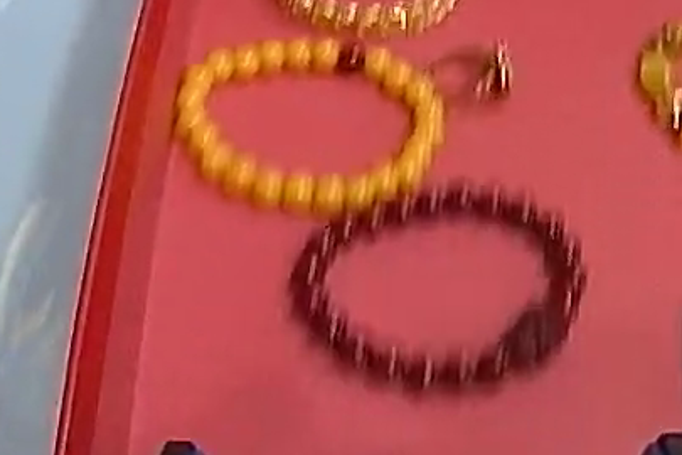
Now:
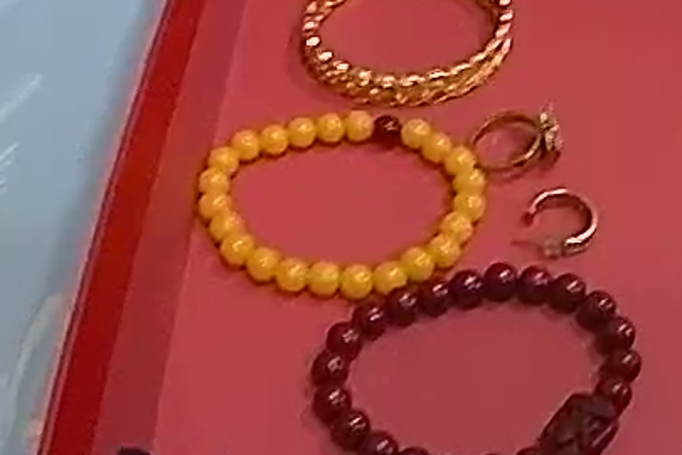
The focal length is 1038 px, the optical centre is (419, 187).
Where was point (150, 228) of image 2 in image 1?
[144, 153]
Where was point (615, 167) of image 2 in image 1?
[559, 103]
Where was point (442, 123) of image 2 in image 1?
[402, 54]
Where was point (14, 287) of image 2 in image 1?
out of view
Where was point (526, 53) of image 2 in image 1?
out of view
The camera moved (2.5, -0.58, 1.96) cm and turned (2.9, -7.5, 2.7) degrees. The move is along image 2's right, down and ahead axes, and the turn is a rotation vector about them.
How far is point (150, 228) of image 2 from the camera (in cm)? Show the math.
In image 1: (144, 153)
Lens distortion: too large to triangulate
Estimated depth ≈ 21.0 cm
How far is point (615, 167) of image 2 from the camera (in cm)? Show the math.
In image 1: (559, 103)
Lens distortion: small
With the camera's turn undone = (559, 103) rotated by (-2.9, 7.5, -2.7) degrees = (697, 144)
Shift in x = 697 - 615 = 82 px
Pixels from centre = 697 - 419 = 278 px
Depth = (focal length × move right - pixels from centre × move ahead) / shift = (1038 × 2.5 - 278 × 1.96) / 82 = (2595 - 544.88) / 82 = 2050.12 / 82 = 25.0 cm
